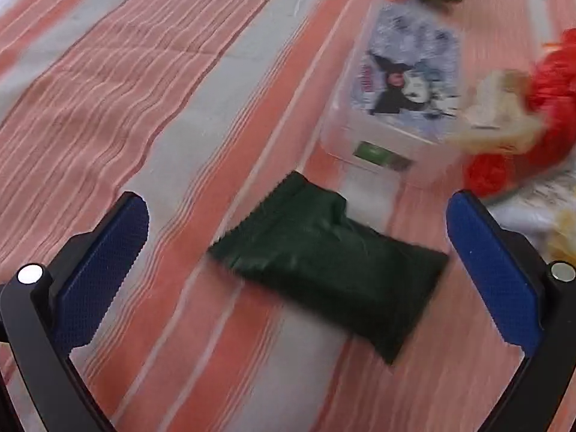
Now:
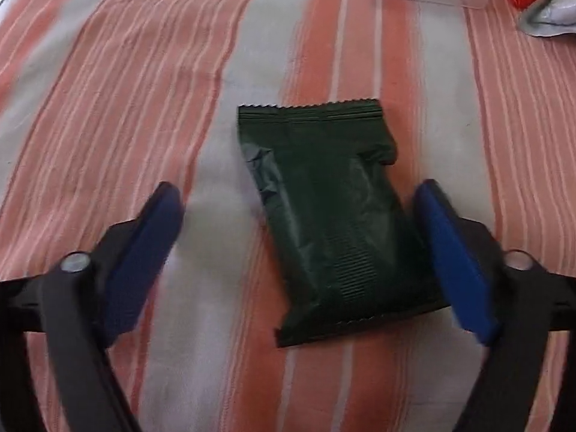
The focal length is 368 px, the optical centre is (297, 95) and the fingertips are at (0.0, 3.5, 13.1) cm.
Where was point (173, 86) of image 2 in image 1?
[79, 185]
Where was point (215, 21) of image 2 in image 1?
[135, 129]
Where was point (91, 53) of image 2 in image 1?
[28, 117]
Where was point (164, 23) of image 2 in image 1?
[93, 113]
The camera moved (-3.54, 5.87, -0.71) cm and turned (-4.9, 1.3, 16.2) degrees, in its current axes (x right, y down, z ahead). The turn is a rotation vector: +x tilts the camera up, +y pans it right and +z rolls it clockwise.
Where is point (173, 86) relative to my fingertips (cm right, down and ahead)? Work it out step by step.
Same point in image 1: (79, 185)
Lens distortion: too large to triangulate
Estimated depth ≈ 14.8 cm
Right of the camera ≈ -5.2 cm
Down from the camera ≈ -0.4 cm
From the fingertips = (right, down, depth) − fingertips = (-5.2, -0.4, 14.8) − (0.0, 3.5, 13.1) = (-5.2, -3.9, 1.7) cm
Is that point where the fingertips would close? no
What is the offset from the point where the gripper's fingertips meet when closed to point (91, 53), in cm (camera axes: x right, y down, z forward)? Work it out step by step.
Same point in image 1: (28, 117)
Lens distortion: too large to triangulate
Estimated depth ≈ 16.0 cm
Right of the camera ≈ -10.1 cm
Down from the camera ≈ -2.1 cm
From the fingertips = (right, down, depth) − fingertips = (-10.1, -2.1, 16.0) − (0.0, 3.5, 13.1) = (-10.1, -5.6, 2.9) cm
Is that point where the fingertips would close? no
